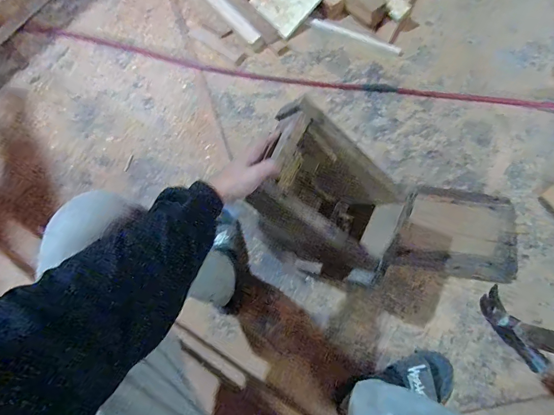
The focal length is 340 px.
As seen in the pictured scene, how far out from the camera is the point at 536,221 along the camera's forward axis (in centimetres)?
78.7

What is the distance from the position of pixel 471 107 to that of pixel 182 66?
2.801ft

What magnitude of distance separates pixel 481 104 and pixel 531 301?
53.2cm

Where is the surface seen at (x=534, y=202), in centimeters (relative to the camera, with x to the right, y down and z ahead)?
(63.7, -1.4, 79.7)

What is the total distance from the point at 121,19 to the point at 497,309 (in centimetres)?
127.9

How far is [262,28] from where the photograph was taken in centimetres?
101.4

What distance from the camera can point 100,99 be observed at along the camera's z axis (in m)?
1.019

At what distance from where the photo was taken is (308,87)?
0.945 m

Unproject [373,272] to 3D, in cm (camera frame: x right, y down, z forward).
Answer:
(17.3, 11.5, 58.9)

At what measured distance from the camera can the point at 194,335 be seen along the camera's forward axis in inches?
29.92

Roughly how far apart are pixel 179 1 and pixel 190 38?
0.508 ft

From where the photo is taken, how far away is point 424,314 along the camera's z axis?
737 millimetres

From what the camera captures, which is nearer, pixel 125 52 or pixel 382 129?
pixel 382 129

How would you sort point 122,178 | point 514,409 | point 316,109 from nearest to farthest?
point 316,109 → point 514,409 → point 122,178

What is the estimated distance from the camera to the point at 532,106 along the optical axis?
2.900 feet

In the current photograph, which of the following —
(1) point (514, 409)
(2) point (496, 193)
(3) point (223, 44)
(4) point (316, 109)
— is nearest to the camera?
(4) point (316, 109)

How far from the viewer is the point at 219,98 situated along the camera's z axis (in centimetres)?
97.4

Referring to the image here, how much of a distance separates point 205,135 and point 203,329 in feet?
1.664

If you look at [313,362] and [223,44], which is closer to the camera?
[313,362]

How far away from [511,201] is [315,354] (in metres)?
0.602

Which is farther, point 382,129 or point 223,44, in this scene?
point 223,44

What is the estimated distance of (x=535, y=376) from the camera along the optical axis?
674mm

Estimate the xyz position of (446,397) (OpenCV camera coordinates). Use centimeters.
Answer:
(34.9, 38.9, 67.7)
